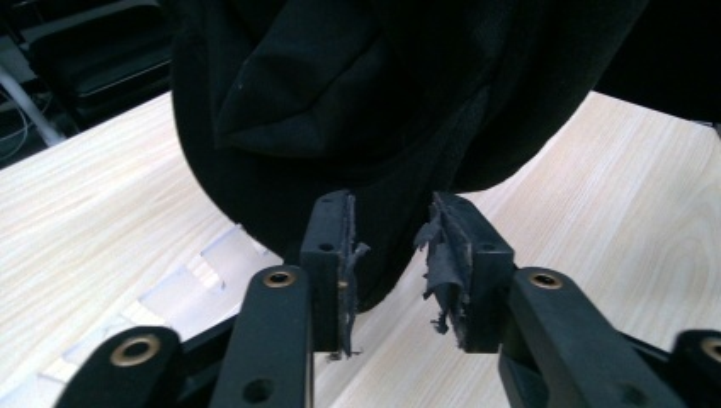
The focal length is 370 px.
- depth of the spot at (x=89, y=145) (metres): 0.405
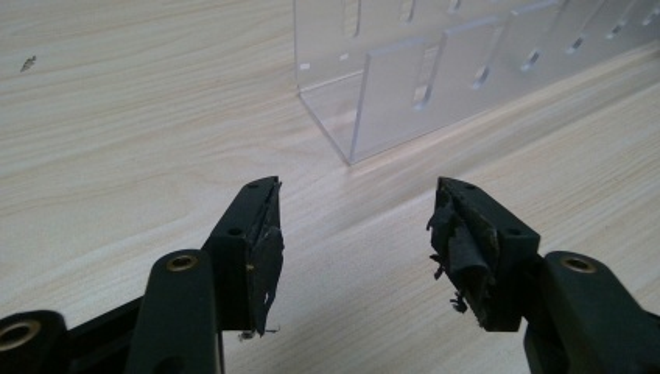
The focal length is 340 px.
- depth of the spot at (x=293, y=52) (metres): 0.240
